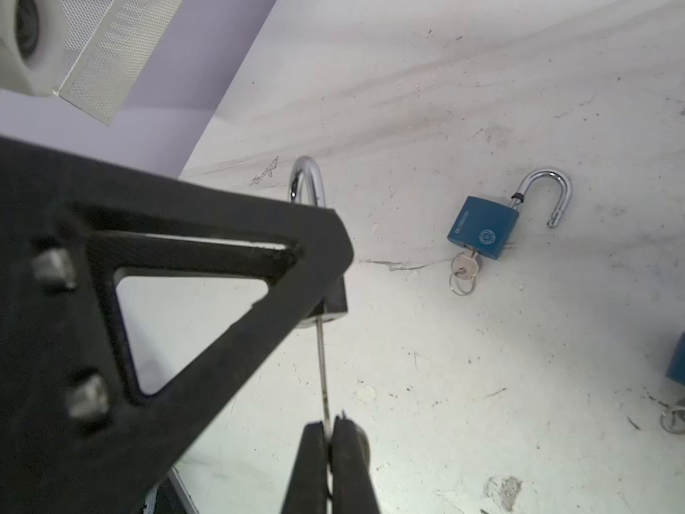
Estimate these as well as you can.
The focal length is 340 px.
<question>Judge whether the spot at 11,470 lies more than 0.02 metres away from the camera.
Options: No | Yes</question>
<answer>Yes</answer>
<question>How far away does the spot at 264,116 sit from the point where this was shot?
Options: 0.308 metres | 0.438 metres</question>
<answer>0.438 metres</answer>
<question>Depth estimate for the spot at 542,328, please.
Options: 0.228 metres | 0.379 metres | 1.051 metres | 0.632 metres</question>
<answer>0.228 metres</answer>
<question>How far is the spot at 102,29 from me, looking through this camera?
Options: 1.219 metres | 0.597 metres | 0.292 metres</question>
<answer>0.292 metres</answer>
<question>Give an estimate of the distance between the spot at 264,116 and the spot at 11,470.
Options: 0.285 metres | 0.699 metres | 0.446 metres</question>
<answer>0.446 metres</answer>
